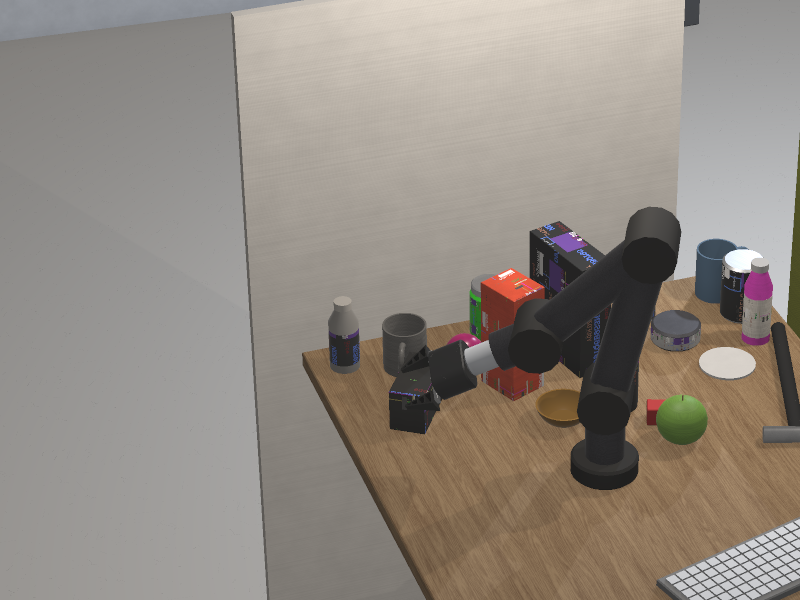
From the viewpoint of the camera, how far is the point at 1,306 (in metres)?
6.346

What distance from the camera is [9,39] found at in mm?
7542

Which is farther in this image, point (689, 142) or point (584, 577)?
point (689, 142)

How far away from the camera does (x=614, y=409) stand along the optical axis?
4.070 m

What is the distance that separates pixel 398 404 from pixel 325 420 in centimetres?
72.9

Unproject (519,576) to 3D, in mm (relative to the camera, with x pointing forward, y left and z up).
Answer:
(3971, -180, -416)

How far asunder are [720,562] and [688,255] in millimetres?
2574

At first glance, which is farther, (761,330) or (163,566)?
(163,566)

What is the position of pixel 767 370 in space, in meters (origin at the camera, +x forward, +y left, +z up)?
(4.422, -0.616, -0.118)

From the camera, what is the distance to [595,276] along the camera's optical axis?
13.072 ft

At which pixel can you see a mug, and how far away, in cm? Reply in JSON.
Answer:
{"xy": [402, 339], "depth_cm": 438.4}

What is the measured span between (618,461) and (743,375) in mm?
364

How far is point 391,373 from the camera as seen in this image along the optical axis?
443.1cm

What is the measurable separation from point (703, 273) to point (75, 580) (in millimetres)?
1607

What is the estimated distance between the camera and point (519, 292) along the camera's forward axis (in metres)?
4.278

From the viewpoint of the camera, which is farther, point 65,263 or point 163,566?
point 65,263

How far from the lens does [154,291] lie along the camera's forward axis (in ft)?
20.960

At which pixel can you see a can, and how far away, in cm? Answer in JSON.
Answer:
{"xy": [675, 330], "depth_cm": 446.7}

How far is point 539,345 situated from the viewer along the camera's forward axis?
159.54 inches
